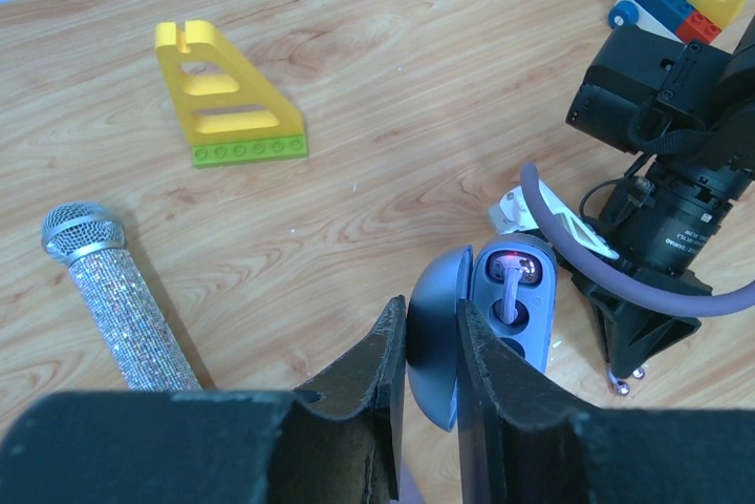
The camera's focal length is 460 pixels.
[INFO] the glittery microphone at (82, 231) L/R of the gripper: left
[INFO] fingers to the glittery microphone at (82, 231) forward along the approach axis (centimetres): 14
